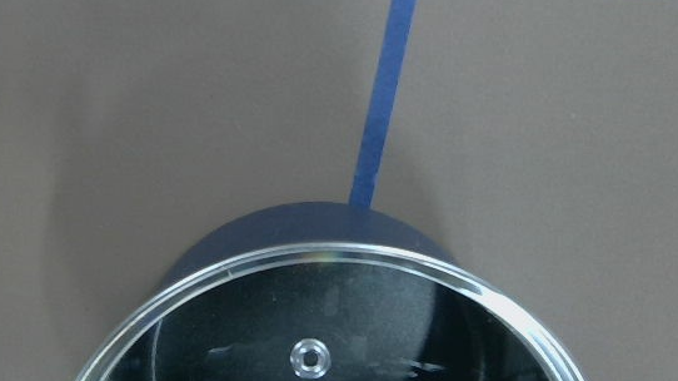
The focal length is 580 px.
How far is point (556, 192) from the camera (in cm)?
25.2
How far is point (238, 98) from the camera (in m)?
0.25
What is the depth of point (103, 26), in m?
0.24
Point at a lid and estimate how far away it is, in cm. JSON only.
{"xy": [320, 367], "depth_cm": 24.9}
